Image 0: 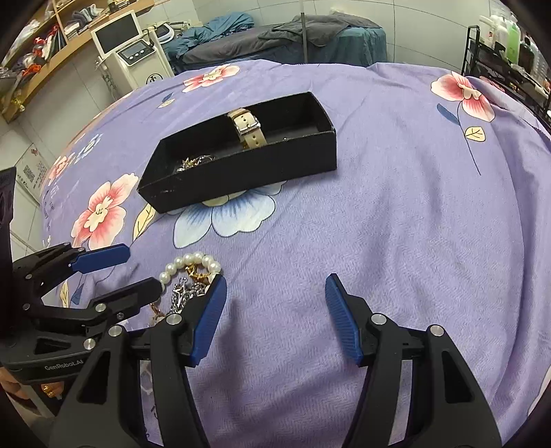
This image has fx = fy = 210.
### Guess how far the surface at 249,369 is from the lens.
Roughly 4.1 in.

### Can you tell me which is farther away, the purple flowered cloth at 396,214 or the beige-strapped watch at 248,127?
The beige-strapped watch, it's more distant.

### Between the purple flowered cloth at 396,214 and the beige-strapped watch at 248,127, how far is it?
5.4 in

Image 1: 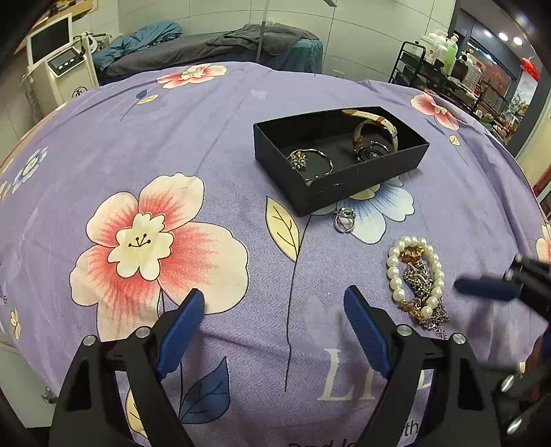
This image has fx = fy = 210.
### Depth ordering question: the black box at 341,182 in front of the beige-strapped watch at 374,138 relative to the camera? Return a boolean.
true

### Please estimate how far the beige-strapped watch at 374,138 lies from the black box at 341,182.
They're about 6.2 in apart.

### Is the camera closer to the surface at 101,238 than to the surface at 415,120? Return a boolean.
true

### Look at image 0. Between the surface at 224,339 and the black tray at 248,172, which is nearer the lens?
Going with the surface at 224,339.

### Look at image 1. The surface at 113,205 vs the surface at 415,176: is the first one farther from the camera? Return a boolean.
false

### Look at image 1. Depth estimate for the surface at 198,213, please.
I'd estimate 6.5 in.

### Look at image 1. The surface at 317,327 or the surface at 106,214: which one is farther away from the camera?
The surface at 106,214.

